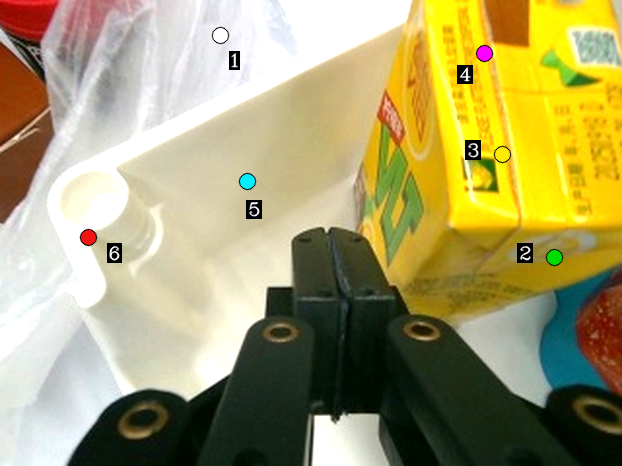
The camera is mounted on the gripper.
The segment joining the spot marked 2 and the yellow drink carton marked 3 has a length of 2.6 cm.
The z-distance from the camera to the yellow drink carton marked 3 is 7.8 cm.
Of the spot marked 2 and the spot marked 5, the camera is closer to the spot marked 2.
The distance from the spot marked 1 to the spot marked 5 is 7.2 cm.
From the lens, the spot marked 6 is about 9.7 cm away.
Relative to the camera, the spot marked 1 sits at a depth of 17.3 cm.
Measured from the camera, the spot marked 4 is 8.4 cm away.
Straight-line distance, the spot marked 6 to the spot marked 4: 9.4 cm.
